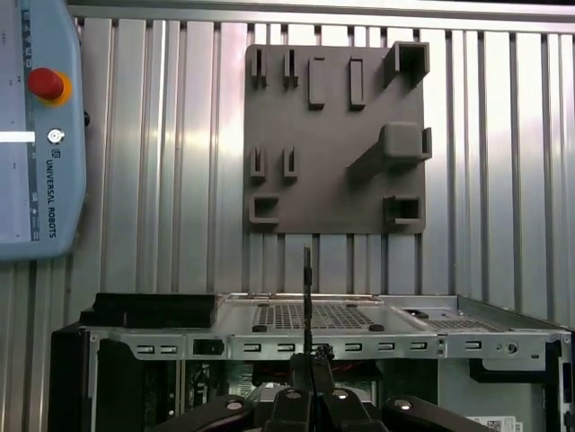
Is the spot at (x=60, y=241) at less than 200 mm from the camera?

no

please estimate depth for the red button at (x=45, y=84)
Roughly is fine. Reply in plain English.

It's 343 mm away.

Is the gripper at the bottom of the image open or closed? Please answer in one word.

Closed

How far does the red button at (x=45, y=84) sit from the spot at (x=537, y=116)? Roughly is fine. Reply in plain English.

Looks like 544 mm.

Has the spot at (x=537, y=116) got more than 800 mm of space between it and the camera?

no

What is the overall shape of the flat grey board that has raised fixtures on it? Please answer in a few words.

Roughly square

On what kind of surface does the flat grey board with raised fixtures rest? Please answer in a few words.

A ridged metal surface

